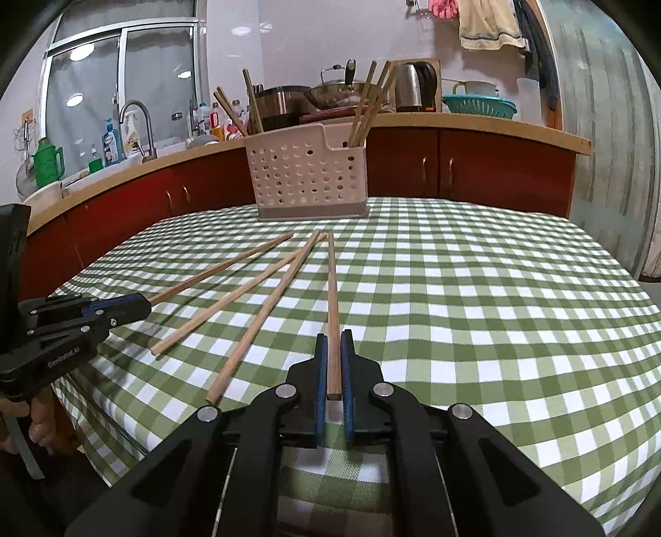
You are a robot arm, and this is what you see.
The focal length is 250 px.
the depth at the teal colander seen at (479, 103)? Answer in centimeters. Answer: 59.3 centimeters
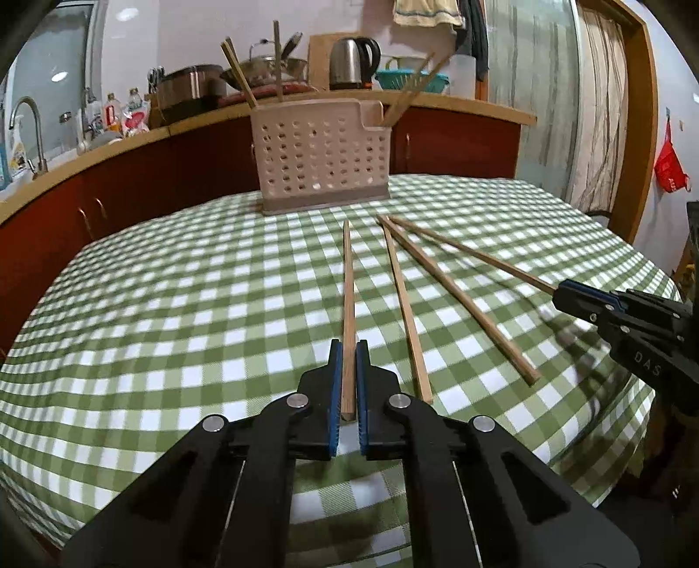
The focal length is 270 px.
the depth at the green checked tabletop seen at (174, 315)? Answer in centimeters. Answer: 18.5 centimeters
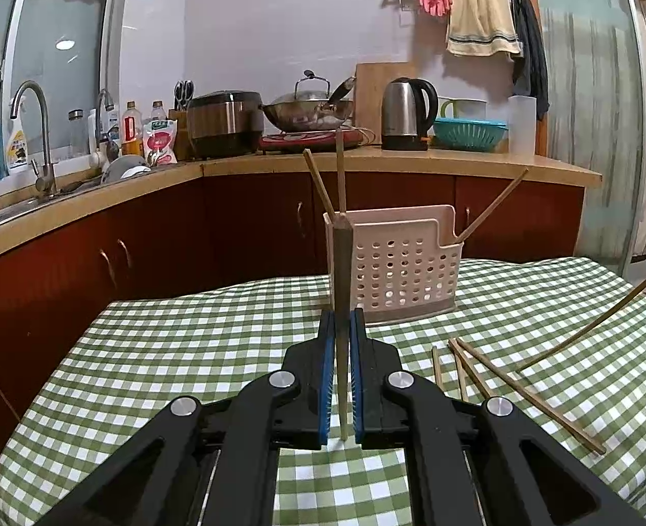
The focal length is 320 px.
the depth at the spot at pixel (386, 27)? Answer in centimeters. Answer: 102.3 centimeters
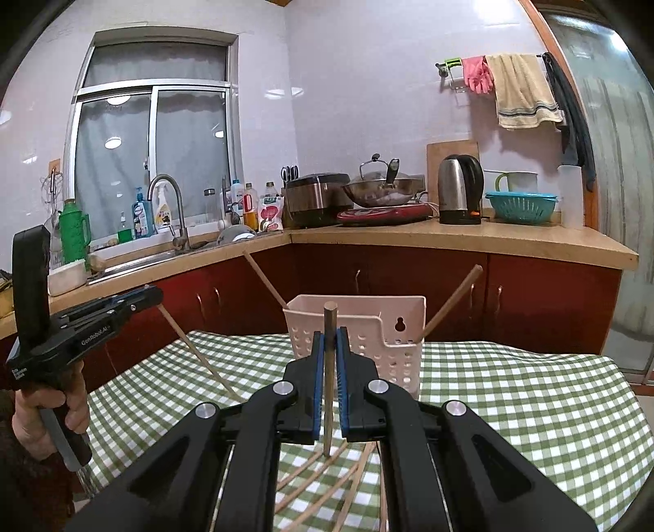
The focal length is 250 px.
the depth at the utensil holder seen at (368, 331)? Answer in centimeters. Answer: 29.0 centimeters
